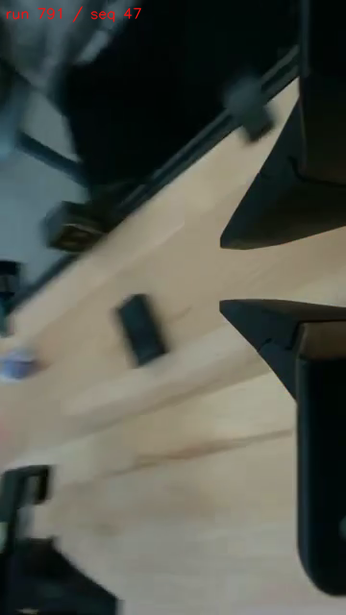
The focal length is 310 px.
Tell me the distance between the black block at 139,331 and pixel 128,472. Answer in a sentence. The segment joining the black block at 139,331 and pixel 128,472 has a length of 149 mm.
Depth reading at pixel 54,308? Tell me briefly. Measured from the camera, pixel 54,308 is 377 mm away.
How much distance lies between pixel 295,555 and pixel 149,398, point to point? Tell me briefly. distance from pixel 295,555 to pixel 149,398 is roughly 162 mm
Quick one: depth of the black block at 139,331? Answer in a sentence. From where the picture was taken, the black block at 139,331 is about 284 mm away.
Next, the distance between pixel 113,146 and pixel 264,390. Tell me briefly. Pixel 113,146 and pixel 264,390 are 277 mm apart.
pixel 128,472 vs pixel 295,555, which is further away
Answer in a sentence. Between pixel 128,472 and pixel 295,555, the object deeper in the scene is pixel 128,472.
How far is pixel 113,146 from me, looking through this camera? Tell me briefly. The depth at pixel 113,146 is 320 mm.
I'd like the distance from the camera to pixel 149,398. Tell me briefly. From the lens, pixel 149,398 is about 295 mm away.
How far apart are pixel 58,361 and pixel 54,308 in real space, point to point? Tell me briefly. distance from pixel 58,361 to pixel 54,308 is roughly 64 mm
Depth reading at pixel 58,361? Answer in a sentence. From the viewpoint of this photo, pixel 58,361 is 373 mm away.
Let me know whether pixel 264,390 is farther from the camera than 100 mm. Yes.
